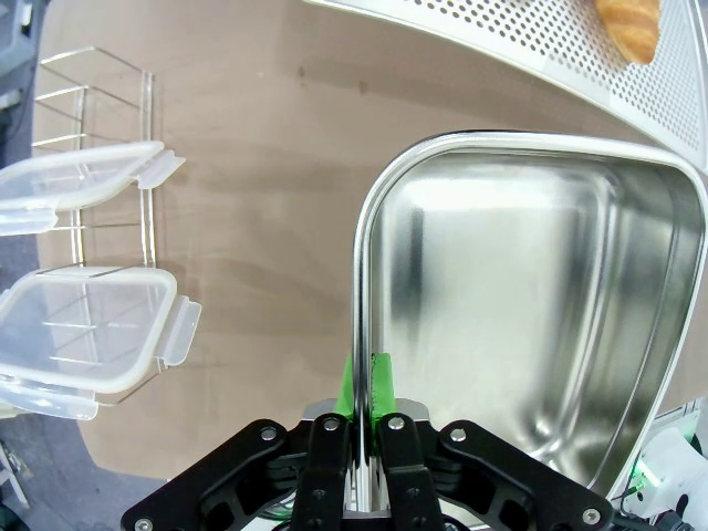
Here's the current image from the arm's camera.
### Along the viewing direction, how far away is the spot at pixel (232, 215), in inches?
about 14.1 inches

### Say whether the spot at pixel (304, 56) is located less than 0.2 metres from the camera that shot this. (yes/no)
no

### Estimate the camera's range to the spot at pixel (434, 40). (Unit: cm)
about 33.9 centimetres

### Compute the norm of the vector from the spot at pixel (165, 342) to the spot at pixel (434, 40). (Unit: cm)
about 35.4 centimetres

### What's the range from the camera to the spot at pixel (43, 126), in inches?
about 13.1 inches

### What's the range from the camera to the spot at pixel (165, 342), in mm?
about 261 millimetres

